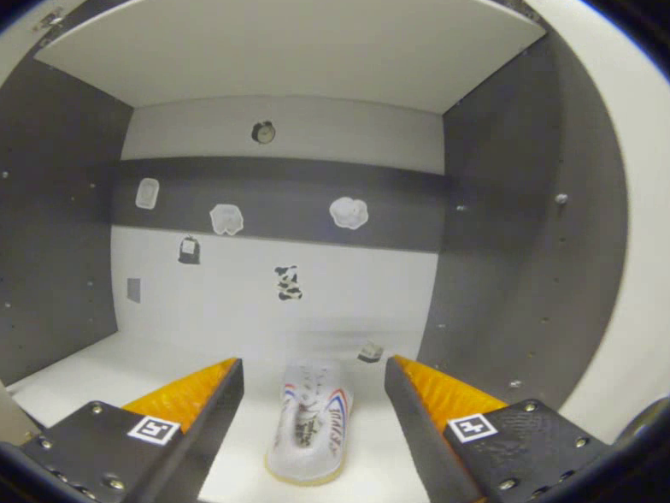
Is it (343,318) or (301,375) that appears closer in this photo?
(301,375)

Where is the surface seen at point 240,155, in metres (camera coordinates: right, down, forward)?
(-0.127, -0.149, 0.336)

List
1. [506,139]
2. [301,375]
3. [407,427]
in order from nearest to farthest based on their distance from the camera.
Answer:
1. [407,427]
2. [506,139]
3. [301,375]

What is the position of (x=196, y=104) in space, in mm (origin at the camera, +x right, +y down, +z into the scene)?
(-199, -245, 310)

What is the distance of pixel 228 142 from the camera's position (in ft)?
1.085

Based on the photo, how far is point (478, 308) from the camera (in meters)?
0.257

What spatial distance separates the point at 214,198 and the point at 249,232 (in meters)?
0.073

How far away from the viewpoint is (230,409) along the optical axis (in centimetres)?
10.5

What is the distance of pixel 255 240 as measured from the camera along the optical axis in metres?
0.354

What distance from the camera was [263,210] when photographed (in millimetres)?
348

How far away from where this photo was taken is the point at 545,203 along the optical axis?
0.166 meters

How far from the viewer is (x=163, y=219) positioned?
1.096ft

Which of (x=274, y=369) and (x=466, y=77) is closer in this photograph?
(x=466, y=77)

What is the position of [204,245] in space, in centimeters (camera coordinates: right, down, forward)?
(-17.9, -1.0, 34.7)

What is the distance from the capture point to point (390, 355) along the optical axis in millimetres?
390

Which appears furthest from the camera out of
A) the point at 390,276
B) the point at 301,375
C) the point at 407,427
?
the point at 390,276

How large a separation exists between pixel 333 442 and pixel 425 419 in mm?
151

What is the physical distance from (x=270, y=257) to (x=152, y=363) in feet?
0.850

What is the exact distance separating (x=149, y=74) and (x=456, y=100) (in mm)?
397

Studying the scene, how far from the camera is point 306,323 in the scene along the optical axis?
1.236 feet

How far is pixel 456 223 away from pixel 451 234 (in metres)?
0.020

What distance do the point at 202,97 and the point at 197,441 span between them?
1.403 ft
